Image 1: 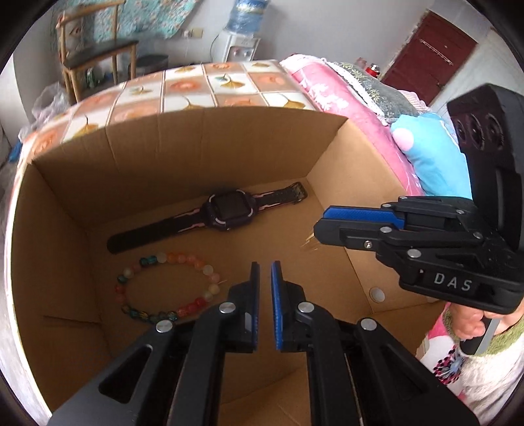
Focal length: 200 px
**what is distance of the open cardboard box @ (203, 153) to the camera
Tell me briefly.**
I'd say 6.3 inches.

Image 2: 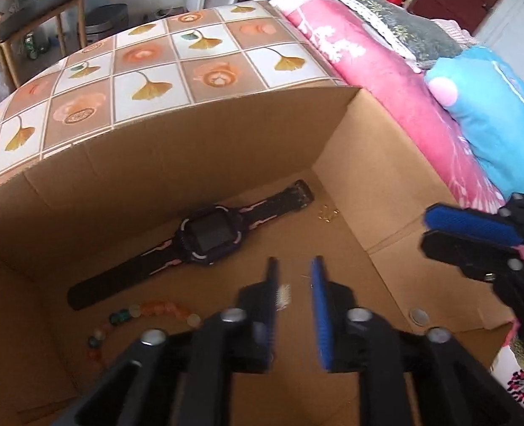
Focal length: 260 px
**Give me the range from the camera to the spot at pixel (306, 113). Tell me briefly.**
It's about 6.6 inches away.

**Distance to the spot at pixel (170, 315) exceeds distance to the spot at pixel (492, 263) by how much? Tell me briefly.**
Looks like 3.6 inches.

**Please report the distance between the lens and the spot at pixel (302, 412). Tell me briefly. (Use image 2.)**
Roughly 6.2 inches.

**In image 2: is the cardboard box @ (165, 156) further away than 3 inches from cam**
Yes.

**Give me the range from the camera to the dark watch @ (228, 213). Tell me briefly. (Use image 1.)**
Its depth is about 7.8 inches.

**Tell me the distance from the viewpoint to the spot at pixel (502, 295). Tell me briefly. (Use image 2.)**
2.8 inches or so.

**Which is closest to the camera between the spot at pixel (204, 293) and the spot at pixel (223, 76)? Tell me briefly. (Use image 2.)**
The spot at pixel (204, 293) is closest.

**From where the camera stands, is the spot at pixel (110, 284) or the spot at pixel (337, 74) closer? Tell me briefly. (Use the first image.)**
The spot at pixel (110, 284) sits closer.

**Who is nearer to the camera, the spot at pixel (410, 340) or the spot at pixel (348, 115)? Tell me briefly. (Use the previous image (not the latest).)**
Pretty sure it's the spot at pixel (410, 340).

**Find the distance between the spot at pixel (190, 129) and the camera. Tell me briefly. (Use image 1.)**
I'd say 5.2 inches.

